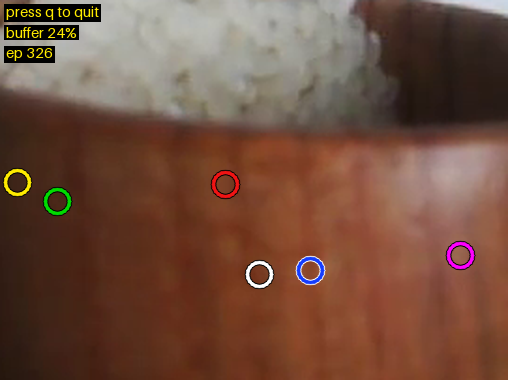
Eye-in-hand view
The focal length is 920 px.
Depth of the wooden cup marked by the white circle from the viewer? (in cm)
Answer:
6.4 cm.
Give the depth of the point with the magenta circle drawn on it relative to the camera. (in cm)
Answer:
6.8 cm.
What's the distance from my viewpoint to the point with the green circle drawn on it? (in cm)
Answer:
6.5 cm.
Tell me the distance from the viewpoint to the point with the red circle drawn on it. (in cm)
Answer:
6.3 cm.
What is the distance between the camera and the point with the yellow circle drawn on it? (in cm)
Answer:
6.6 cm.
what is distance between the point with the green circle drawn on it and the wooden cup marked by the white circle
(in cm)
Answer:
1.5 cm.
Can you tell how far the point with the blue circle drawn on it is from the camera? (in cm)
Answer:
6.4 cm.
